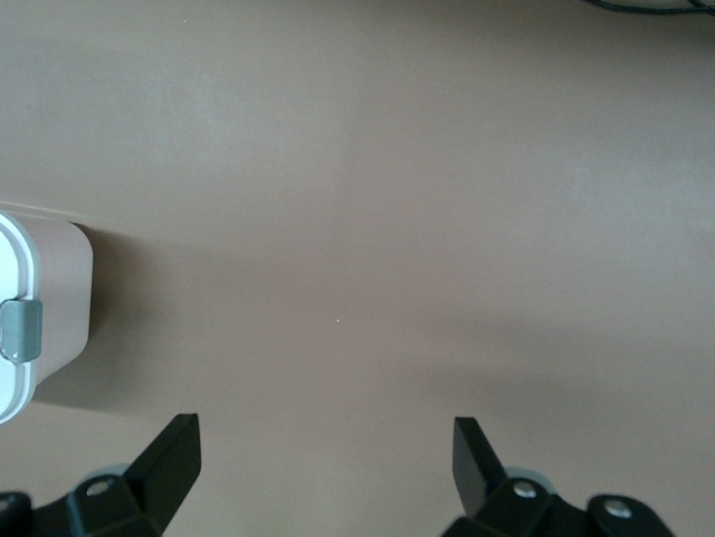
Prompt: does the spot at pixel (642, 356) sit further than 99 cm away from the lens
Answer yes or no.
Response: No

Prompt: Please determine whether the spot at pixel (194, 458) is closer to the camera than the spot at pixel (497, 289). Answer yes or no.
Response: Yes

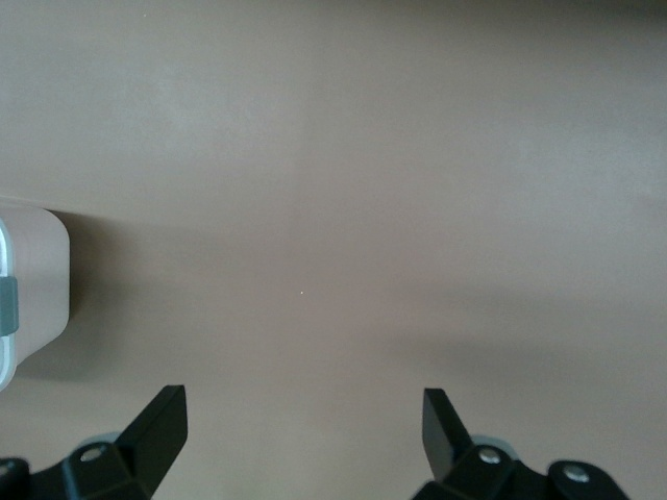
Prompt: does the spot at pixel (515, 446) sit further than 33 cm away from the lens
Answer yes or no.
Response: Yes

